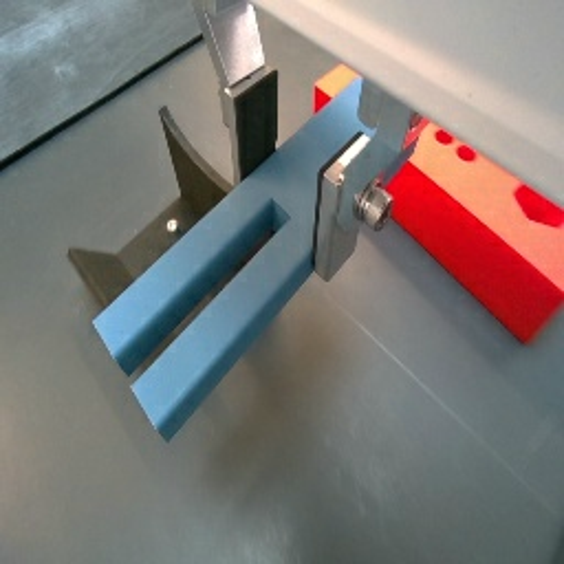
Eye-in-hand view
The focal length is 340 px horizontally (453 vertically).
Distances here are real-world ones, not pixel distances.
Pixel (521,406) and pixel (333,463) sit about 130 mm from each other.
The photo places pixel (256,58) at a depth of 140 mm.
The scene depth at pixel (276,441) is 226 mm.
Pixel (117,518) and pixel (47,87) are 345 mm apart.
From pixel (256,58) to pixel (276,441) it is 171 mm.
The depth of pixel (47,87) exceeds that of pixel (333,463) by 150 mm.
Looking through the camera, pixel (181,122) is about 377 mm away.
